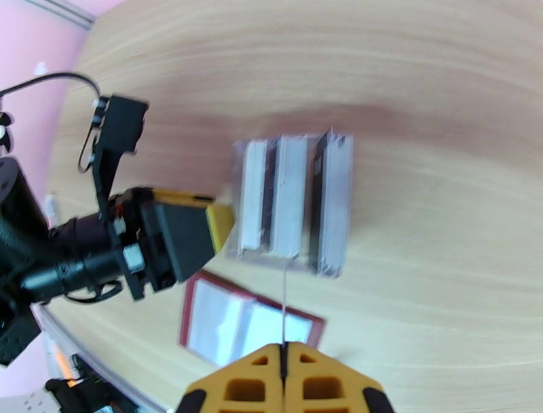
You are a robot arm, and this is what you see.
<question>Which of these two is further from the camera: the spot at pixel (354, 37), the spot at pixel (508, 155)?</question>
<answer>The spot at pixel (354, 37).</answer>
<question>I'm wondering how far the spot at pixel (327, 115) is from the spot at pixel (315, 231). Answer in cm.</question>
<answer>12.9 centimetres.</answer>
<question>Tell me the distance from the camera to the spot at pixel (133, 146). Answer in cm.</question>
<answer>18.4 centimetres.</answer>
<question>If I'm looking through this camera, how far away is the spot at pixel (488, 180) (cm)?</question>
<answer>20.9 centimetres.</answer>
